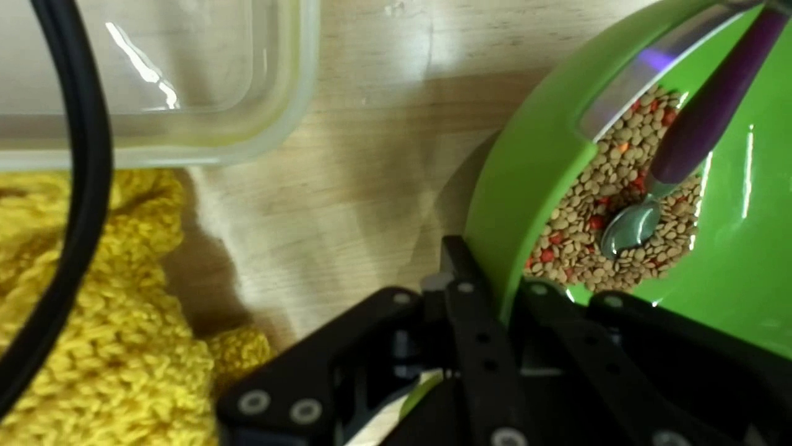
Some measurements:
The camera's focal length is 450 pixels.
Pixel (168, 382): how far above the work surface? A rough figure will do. Roughly 0.07 m
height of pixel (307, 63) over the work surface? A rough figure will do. Roughly 0.06 m
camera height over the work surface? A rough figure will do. Roughly 0.21 m
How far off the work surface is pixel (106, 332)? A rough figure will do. Roughly 0.06 m
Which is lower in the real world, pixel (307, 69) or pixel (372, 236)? Pixel (372, 236)
